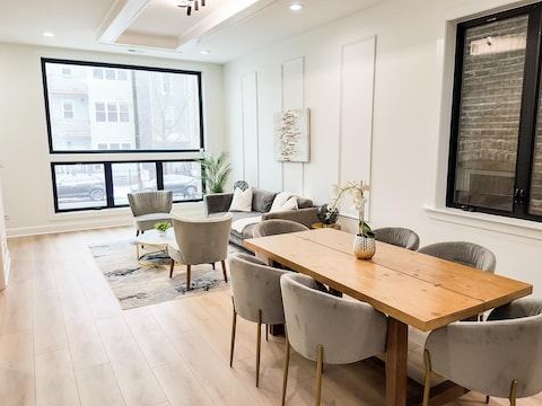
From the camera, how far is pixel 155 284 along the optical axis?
4.44 metres

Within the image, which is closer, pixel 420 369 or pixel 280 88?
pixel 420 369

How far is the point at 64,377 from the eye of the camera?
9.09 ft

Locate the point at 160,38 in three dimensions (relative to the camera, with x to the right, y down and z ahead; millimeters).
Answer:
(-1691, -2535, 6452)

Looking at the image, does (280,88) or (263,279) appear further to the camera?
(280,88)

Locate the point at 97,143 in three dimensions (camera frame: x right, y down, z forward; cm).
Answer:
(-301, -103, 735)

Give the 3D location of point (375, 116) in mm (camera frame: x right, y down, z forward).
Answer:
(1137, -938, 4421)

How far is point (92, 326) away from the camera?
350 cm

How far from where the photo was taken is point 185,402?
247 cm

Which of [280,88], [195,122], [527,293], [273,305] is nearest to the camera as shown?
[527,293]

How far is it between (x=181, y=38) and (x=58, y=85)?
2297 mm

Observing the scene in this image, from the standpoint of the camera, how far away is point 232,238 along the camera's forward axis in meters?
5.78

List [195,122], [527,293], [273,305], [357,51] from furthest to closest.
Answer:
1. [195,122]
2. [357,51]
3. [273,305]
4. [527,293]

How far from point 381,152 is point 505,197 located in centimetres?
136

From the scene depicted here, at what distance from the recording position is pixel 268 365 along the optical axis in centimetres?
284

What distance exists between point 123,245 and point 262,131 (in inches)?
109

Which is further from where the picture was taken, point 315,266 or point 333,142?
point 333,142

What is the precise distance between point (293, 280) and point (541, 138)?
7.90 ft

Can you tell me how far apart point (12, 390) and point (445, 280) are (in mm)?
2688

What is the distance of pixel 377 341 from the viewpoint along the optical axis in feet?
6.81

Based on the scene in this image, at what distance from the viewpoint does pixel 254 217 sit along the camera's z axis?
19.1ft

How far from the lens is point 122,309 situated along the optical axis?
383 centimetres

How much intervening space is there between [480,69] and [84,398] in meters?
3.94
